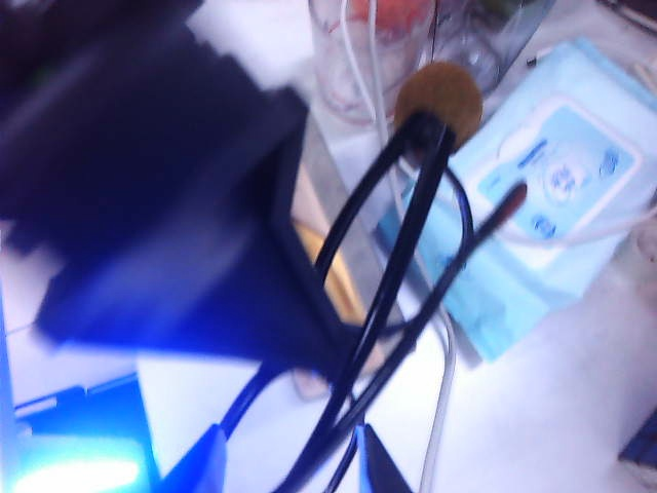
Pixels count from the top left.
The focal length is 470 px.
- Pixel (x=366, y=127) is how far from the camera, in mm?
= 363
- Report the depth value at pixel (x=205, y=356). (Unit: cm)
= 10.2
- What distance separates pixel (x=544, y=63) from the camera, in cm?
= 33.9
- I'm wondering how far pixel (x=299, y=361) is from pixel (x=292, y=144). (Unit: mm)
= 60
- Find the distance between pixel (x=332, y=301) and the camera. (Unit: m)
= 0.125
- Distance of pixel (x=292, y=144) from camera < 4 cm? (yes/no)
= no
